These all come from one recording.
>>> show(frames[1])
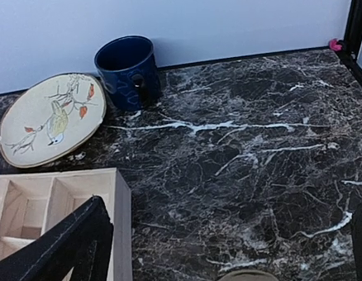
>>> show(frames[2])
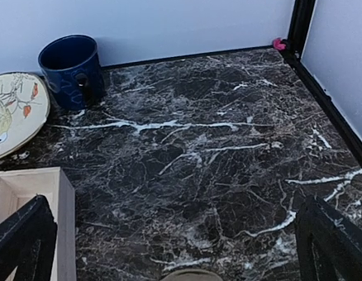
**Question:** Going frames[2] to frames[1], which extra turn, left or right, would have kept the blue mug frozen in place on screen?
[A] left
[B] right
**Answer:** [B]

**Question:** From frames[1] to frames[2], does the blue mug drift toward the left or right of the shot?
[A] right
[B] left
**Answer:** [B]

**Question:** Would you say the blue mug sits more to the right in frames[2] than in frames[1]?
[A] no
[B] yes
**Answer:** [A]

